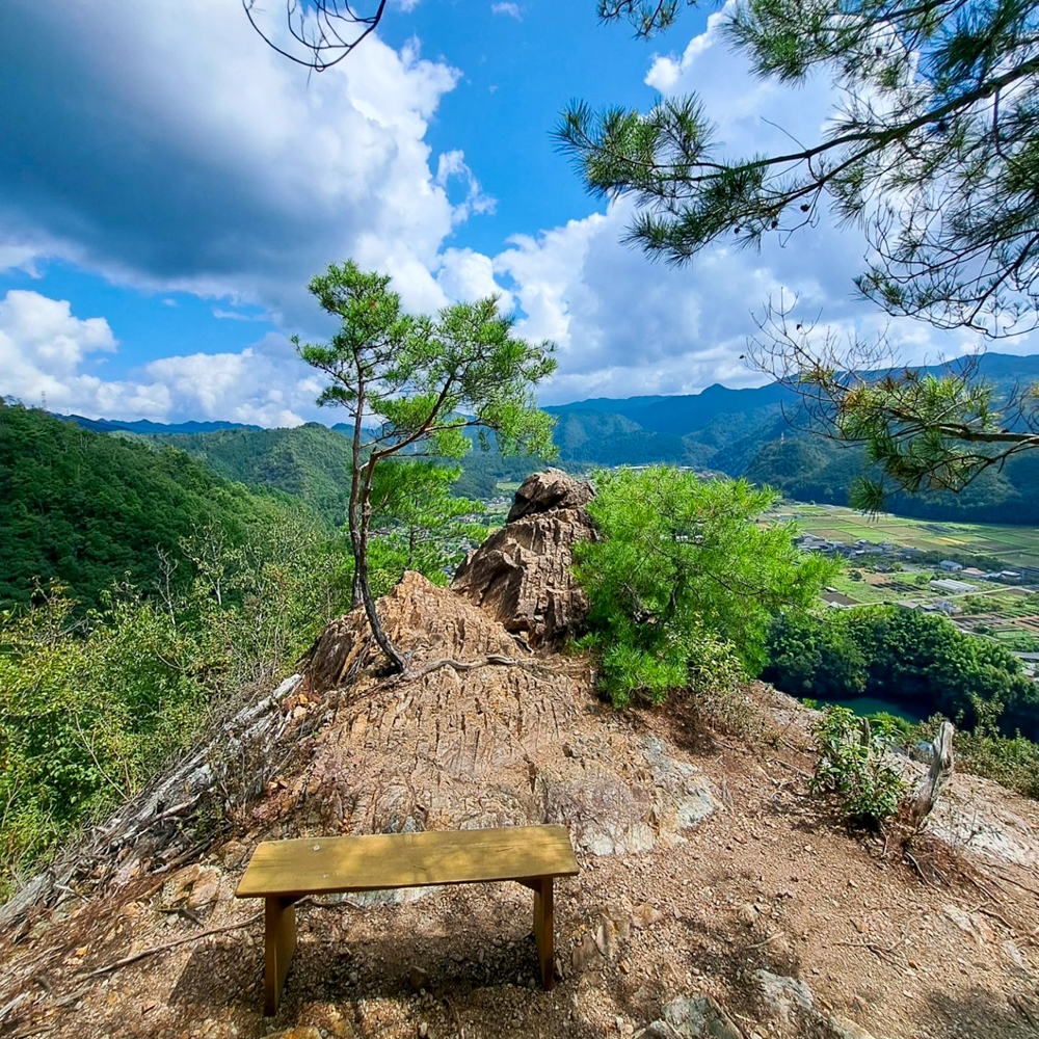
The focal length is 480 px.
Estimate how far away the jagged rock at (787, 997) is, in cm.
237.9
